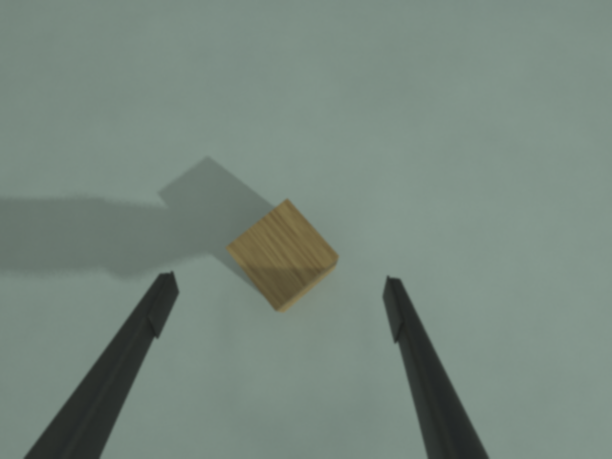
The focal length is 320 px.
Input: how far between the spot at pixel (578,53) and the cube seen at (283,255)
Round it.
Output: 10 inches.
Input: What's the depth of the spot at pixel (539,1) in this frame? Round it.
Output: 9 inches.
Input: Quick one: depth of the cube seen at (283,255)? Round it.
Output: 6 inches.
